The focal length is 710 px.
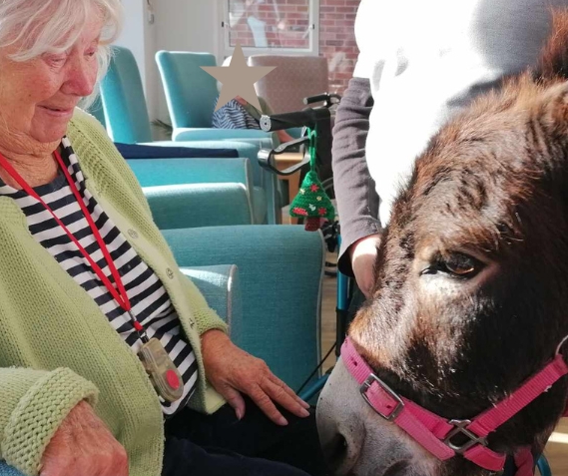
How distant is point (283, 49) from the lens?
362 inches

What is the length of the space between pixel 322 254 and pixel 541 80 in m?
1.22

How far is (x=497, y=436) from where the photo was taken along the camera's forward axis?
2.84ft

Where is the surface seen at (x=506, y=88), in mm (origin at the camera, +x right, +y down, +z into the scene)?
(290, -195, 901)

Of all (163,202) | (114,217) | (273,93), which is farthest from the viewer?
(273,93)

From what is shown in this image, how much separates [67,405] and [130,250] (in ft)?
1.61

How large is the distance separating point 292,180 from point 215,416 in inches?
120

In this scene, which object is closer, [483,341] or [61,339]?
[483,341]

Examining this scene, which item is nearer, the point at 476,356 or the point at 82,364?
the point at 476,356

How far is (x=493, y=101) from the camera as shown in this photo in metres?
0.90

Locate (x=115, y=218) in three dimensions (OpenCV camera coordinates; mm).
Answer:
(-324, -39, 1407)

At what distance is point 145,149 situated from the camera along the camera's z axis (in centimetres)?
314

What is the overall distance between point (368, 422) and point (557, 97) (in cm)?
47

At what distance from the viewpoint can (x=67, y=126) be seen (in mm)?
1423

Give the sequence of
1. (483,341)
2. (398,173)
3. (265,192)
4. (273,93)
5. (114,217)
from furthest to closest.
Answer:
(273,93) → (265,192) → (114,217) → (398,173) → (483,341)

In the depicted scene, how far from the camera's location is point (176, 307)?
1360mm

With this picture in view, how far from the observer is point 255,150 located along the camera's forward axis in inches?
171

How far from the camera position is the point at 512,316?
80cm

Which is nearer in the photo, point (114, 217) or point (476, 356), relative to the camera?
point (476, 356)

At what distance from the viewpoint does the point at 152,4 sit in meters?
8.48

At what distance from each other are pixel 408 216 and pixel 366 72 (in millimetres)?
525

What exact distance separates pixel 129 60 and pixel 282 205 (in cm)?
163

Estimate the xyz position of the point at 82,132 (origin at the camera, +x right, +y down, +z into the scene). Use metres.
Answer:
(-0.42, -0.22, 1.54)
